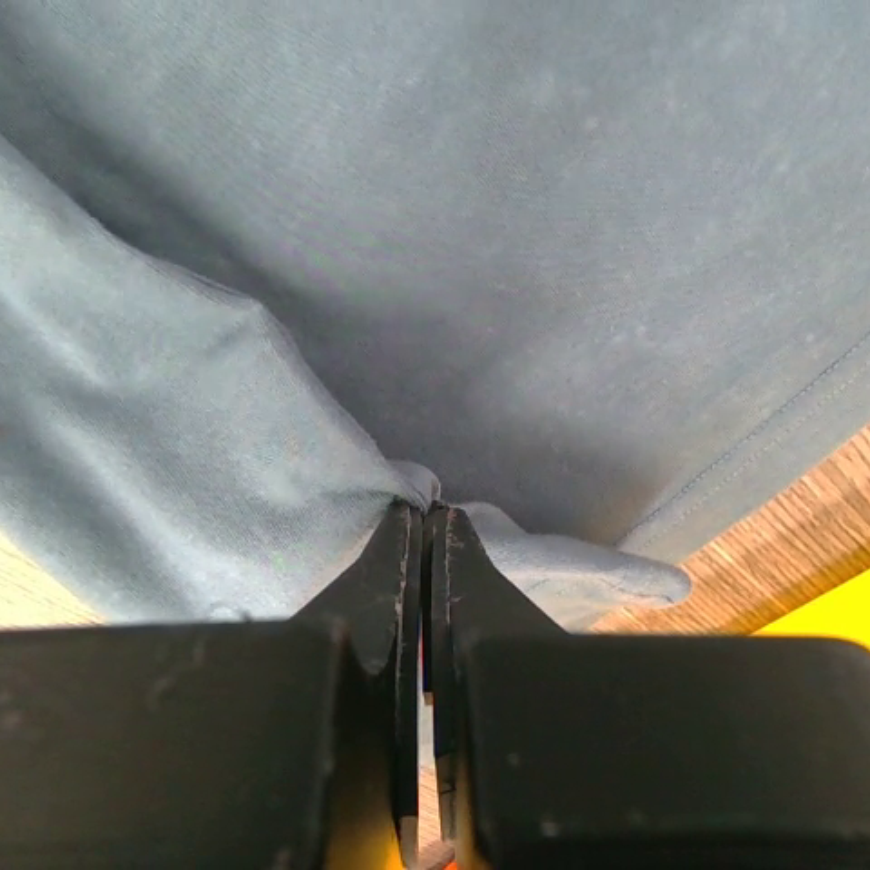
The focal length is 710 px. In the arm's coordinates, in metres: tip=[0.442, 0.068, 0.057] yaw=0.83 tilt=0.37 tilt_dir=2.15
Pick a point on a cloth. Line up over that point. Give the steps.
Cloth: at (207, 258)
Going straight down, the gripper lands at: (420, 427)
Offset right in the picture ≈ -0.046 m
Offset up in the picture ≈ 0.046 m
Picture right, in the arm's axes = (cos(yaw), sin(yaw)) = (cos(0.83), sin(0.83)) = (0.675, 0.738)
Picture up, in the arm's axes = (-sin(yaw), cos(yaw)) = (-0.738, 0.675)
Move = offset right × picture right + offset up × picture up = -0.046 × (0.675, 0.738) + 0.046 × (-0.738, 0.675) = (-0.065, -0.003) m
Goal = tip + move = (0.442, 0.068) + (-0.065, -0.003) = (0.377, 0.065) m
Distance to move = √((-0.065)² + (-0.003)²) = 0.065 m
Lined up already (within 0.02 m)? 0.065 ≥ 0.02, so no
